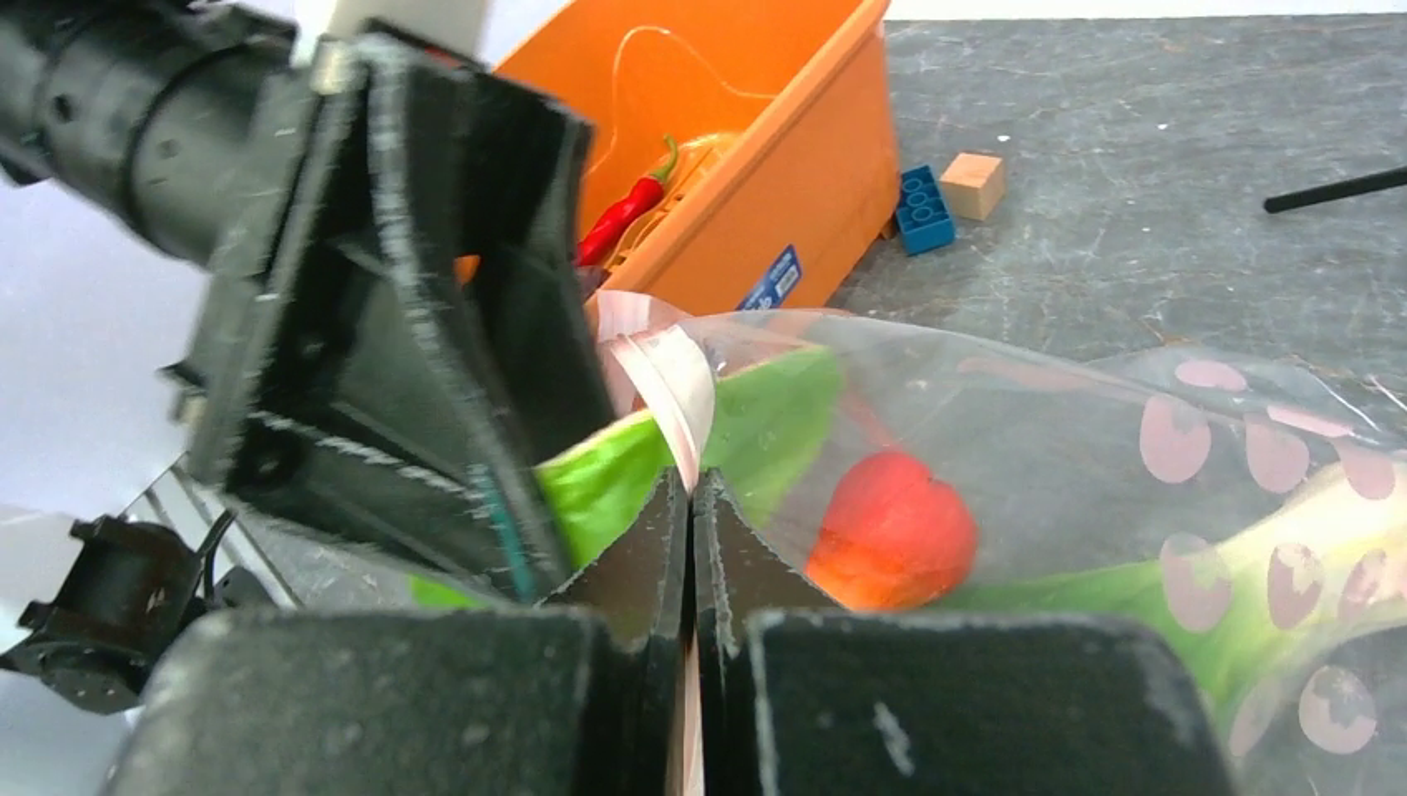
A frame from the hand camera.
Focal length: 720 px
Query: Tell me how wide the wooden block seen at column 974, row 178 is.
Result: 4.3 cm.
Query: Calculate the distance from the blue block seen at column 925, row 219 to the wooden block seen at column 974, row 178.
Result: 4.0 cm.
